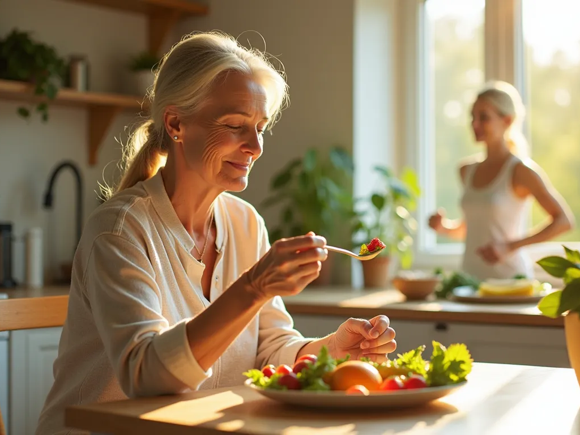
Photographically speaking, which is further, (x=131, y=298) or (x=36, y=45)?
(x=36, y=45)

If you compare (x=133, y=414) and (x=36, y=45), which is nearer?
(x=133, y=414)

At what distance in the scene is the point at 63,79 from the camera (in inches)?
136

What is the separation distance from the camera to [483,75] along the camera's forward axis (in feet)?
11.2

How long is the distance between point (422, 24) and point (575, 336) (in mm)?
2773

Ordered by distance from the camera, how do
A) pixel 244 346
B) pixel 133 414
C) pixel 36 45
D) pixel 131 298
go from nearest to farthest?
pixel 133 414, pixel 131 298, pixel 244 346, pixel 36 45

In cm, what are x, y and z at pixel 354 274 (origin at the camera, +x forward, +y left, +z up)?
(354, -28, -25)

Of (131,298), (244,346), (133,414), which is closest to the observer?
(133,414)

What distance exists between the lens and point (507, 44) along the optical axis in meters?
3.35

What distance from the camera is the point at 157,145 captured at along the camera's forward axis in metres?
1.66

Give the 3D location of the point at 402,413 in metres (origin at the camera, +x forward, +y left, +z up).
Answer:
(1.05, -0.15, -0.25)

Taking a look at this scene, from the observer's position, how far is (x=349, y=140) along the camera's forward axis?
3507 millimetres

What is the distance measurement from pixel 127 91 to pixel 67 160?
43 centimetres

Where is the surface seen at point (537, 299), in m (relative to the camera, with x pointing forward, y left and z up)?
(2.58, -0.80, -0.26)

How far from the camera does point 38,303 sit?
157cm

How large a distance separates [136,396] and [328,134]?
248 centimetres

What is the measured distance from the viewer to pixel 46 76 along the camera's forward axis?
320cm

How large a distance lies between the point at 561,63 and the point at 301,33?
1.15 metres

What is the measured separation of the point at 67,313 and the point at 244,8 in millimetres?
2655

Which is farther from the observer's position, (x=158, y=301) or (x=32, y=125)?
(x=32, y=125)

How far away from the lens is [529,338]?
7.64ft

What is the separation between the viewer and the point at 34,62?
3193 mm

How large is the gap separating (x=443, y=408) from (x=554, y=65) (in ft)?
8.23
